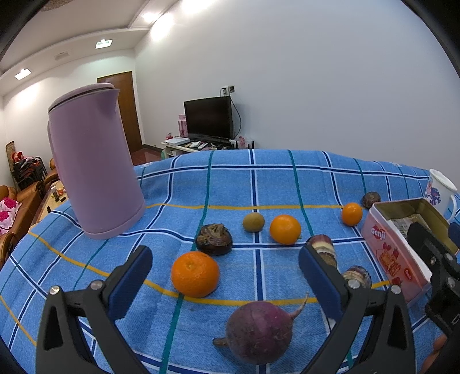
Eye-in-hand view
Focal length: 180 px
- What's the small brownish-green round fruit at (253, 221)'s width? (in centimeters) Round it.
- Probably around 3 centimeters.
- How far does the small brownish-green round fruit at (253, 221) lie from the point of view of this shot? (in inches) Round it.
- 9 inches or so.
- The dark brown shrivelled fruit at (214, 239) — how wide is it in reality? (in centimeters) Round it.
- Probably around 4 centimeters.
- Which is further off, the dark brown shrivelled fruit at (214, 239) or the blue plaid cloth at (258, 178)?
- The farther one is the blue plaid cloth.
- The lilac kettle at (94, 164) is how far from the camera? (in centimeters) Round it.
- Roughly 19 centimeters from the viewpoint.
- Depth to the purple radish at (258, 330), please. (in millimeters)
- Roughly 86 millimeters from the viewpoint.
